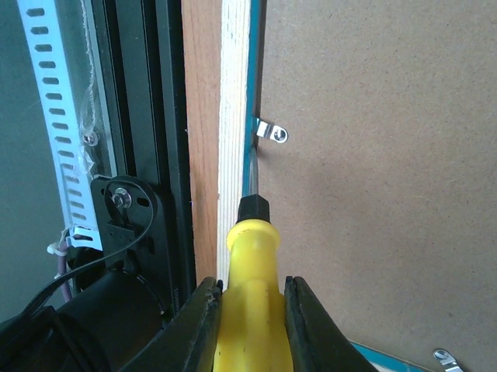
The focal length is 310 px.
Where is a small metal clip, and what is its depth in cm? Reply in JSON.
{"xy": [276, 133], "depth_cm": 16.4}
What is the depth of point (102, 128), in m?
0.211
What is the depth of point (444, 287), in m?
0.153
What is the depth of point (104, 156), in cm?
22.2
